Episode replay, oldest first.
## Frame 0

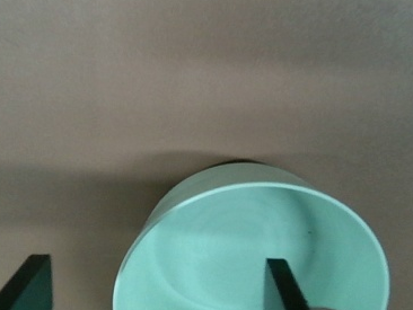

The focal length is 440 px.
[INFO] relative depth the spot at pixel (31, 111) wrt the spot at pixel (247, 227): -32 millimeters.
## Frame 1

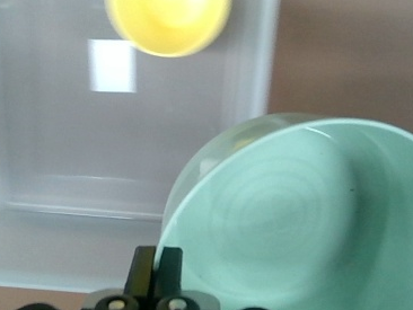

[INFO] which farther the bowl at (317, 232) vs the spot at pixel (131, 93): The spot at pixel (131, 93).
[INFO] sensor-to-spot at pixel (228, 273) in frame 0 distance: 239 millimeters.
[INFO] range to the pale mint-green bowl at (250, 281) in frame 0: 242 millimeters.
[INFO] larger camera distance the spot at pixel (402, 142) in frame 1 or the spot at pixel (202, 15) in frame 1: The spot at pixel (202, 15) in frame 1.
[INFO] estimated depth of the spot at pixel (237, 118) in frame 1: 392 millimeters.
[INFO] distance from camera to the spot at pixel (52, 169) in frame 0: 209 millimeters.
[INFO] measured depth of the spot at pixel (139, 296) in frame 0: 211 millimeters.
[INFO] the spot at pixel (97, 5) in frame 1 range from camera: 355 millimeters.
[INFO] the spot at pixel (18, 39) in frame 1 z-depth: 365 millimeters.
